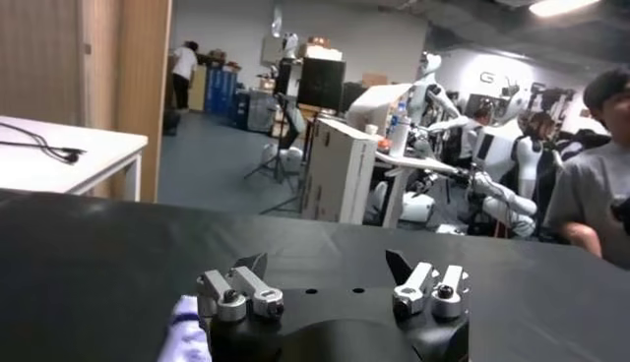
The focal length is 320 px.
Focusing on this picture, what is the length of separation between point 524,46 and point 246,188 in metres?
6.111

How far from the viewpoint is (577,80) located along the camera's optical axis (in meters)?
6.125

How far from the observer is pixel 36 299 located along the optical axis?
12.87 inches

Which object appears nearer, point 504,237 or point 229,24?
point 504,237

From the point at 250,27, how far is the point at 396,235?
6496 mm

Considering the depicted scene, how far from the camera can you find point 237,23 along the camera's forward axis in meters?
6.161

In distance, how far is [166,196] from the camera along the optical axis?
2649 millimetres

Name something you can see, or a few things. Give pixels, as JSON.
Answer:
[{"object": "shirt", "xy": [188, 330]}]

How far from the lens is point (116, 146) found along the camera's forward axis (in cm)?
94.0

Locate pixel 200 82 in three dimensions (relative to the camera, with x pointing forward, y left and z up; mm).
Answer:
(6515, 2334, 2024)

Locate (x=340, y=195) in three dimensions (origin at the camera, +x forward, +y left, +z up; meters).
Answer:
(1.442, -0.108, -0.057)

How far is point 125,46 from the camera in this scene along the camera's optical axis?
1925mm

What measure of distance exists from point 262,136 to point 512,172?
468.0cm

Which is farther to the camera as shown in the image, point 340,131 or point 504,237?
point 504,237

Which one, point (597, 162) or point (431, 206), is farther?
point (431, 206)

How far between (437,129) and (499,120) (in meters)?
0.732

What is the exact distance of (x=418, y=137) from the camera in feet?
9.061

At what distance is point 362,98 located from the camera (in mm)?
3015
